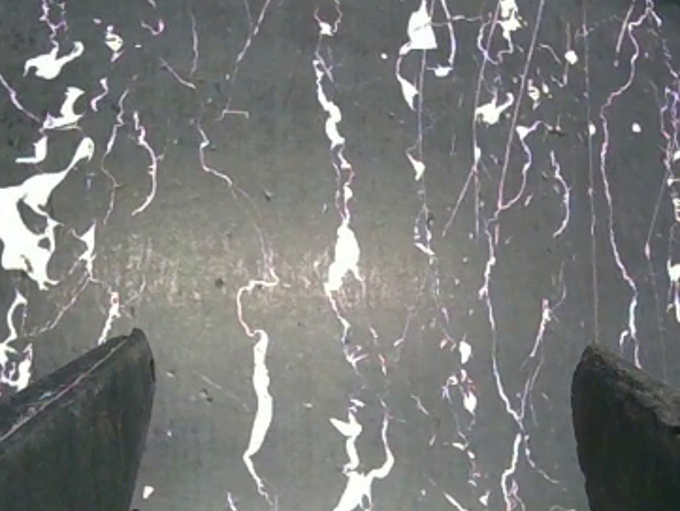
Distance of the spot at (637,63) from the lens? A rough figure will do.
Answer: ~402 millimetres.
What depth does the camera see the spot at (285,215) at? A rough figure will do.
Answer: ~334 millimetres.
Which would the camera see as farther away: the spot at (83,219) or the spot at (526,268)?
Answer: The spot at (526,268).
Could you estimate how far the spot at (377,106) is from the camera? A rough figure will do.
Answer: ~352 millimetres.
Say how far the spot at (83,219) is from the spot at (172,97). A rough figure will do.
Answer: ~59 millimetres.
